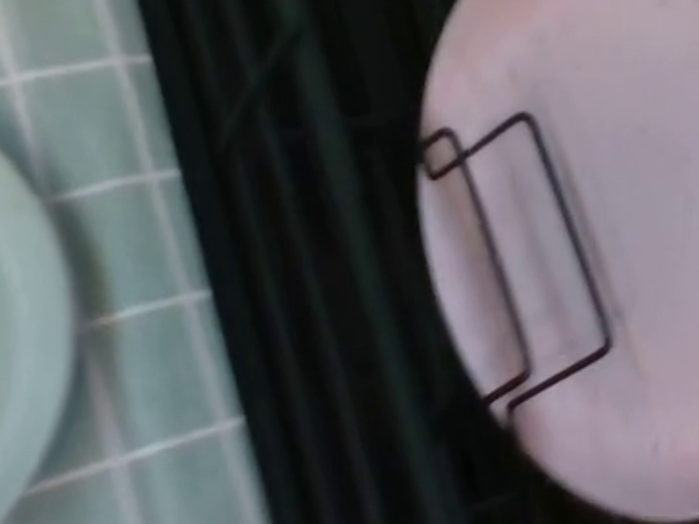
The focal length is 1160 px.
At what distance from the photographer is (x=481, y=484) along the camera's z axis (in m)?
0.417

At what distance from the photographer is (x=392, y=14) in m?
0.467

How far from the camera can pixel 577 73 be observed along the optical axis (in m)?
0.364

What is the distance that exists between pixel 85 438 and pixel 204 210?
90mm

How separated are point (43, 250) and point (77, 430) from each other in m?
0.063

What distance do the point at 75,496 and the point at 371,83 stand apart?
0.189 m

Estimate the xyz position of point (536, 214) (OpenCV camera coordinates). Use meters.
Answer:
(0.061, -0.016, 0.380)

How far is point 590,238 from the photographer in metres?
0.366

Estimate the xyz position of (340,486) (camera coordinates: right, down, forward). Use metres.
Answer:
(-0.003, 0.076, 0.399)

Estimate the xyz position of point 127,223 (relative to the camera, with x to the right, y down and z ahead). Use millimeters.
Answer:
(-82, -14, 425)

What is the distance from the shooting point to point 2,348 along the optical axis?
1.284ft

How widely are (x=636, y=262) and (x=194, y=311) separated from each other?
0.161 meters

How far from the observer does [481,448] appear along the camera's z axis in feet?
1.376

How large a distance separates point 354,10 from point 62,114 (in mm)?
122

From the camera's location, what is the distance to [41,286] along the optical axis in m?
0.399

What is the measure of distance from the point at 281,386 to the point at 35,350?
3.32 inches

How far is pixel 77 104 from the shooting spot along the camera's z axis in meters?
0.432

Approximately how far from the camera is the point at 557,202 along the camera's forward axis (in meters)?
0.372
